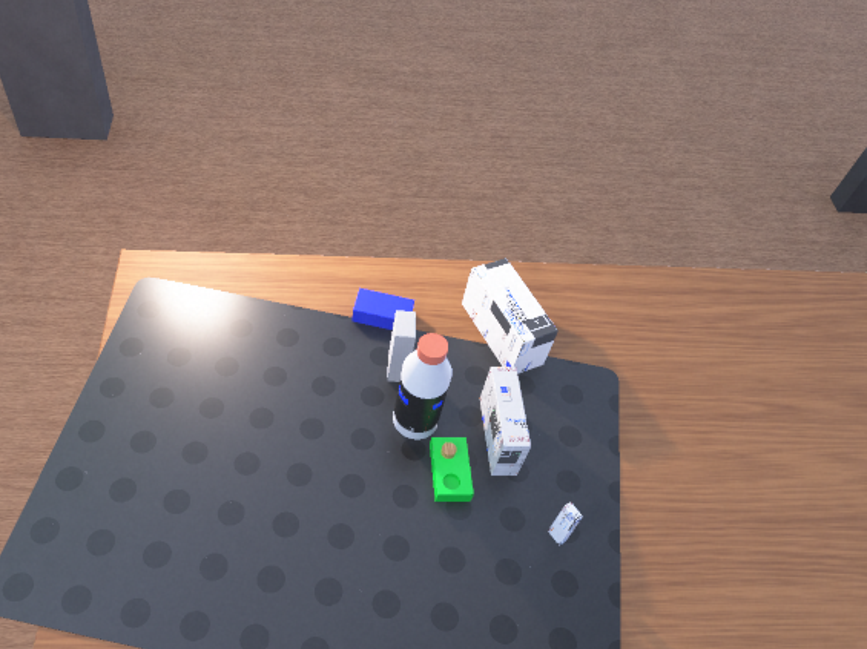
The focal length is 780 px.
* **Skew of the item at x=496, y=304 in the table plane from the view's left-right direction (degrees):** 63
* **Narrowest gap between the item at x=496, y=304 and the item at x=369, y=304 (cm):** 6.5
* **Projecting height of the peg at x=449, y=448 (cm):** 0.9
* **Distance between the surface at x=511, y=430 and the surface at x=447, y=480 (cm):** 8.9
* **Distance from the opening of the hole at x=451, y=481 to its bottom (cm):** 0.7
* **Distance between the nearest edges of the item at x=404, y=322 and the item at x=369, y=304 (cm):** 3.6
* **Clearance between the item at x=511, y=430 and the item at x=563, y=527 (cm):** 6.7
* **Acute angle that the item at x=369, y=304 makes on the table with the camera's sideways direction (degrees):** 10
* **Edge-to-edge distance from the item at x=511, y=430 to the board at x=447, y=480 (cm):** 2.6
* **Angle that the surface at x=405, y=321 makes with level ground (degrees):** 0
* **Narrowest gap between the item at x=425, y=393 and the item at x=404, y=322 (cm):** 2.4
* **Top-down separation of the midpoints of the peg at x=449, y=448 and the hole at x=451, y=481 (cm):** 3.4
